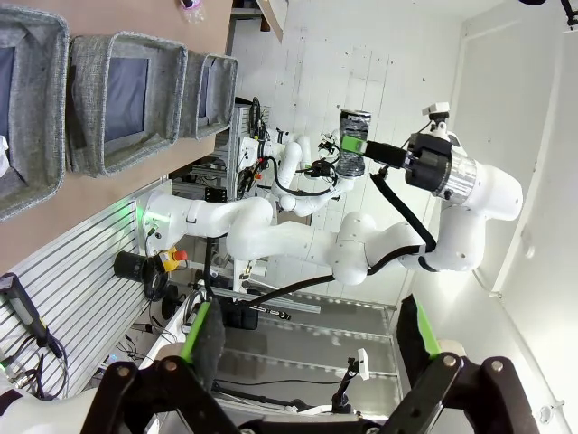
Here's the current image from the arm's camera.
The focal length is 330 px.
how far away is the point at (273, 26) from the point at (243, 137)
Give it in feet. No need to be exact. Tell me briefly.
It's about 4 ft.
How much distance separates the camera from the point at (273, 26) (feet)? No need to be exact. Tell me briefly.
It's 8 ft away.
Looking at this photo, what's the depth of the point at (265, 206) (feet)? No need to be exact. Tell me briefly.
About 3 ft.
Give me the depth of the point at (243, 137). Give it in feet. No need to be exact. Tell me briefly.
7 ft from the camera.
Find the distance between the point at (546, 59) and the camera. Give it in feet. No need to be exact. Tell me briefly.
The point at (546, 59) sits about 5 ft away.
